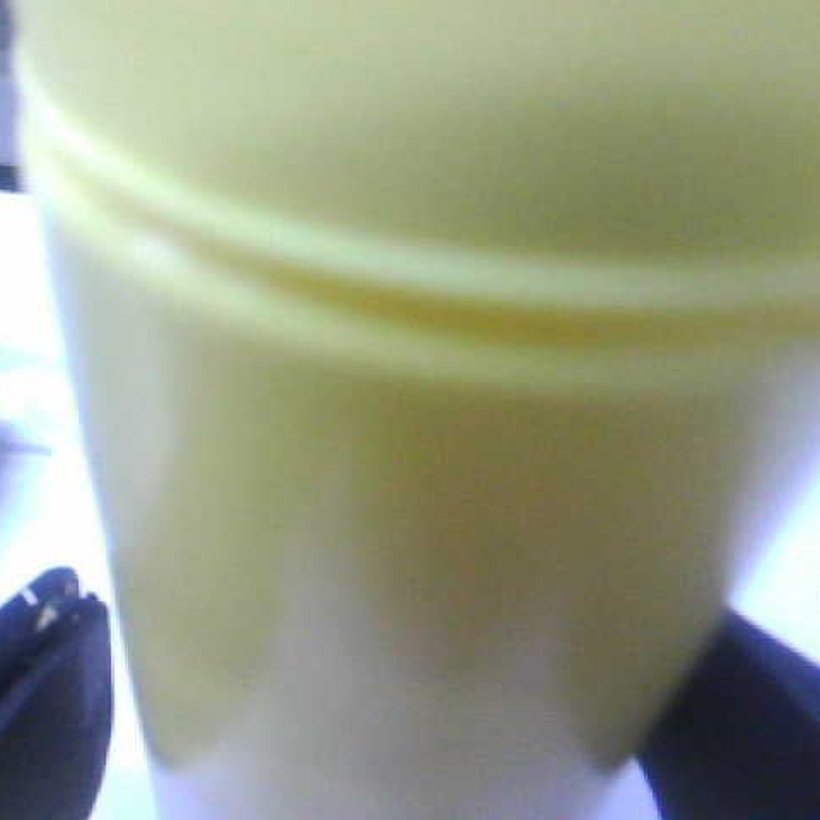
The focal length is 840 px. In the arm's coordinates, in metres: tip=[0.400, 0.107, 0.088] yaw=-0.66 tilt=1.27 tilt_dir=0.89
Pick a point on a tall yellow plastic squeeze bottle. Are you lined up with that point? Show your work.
Tall yellow plastic squeeze bottle: pixel (472, 308)
Where the gripper would land, going straight down: (354, 621)
Offset right in the picture ≈ 0.017 m
Offset up in the picture ≈ 0.032 m
Picture right, in the arm's axes = (cos(yaw), sin(yaw)) = (cos(-0.66), sin(-0.66)) = (0.790, -0.613)
Picture up, in the arm's axes = (-sin(yaw), cos(yaw)) = (0.613, 0.790)
Move = offset right × picture right + offset up × picture up = 0.017 × (0.790, -0.613) + 0.032 × (0.613, 0.790) = (0.033, 0.015) m
Goal = tip + move = (0.400, 0.107) + (0.033, 0.015) = (0.433, 0.122) m
Length of the move = √(0.033² + 0.015²) = 0.036 m
Lined up (within 0.02 m)? 0.036 ≥ 0.02, so no
